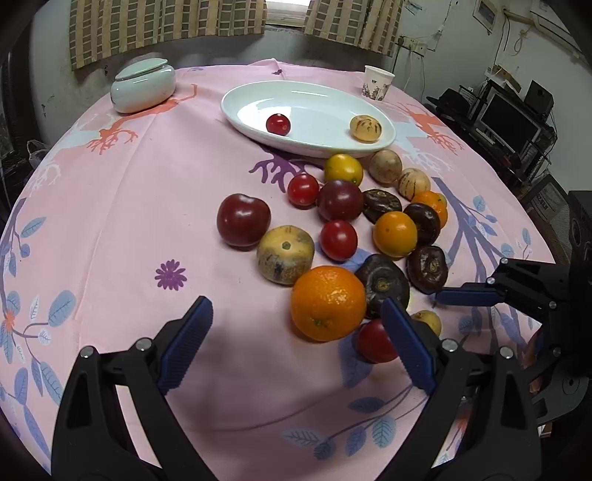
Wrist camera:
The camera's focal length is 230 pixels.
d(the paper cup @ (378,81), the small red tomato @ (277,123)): 33.0 cm
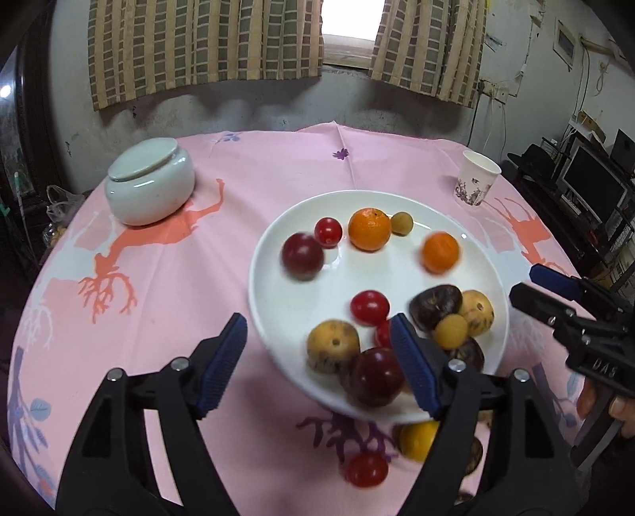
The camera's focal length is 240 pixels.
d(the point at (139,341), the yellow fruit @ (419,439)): 23.6 cm
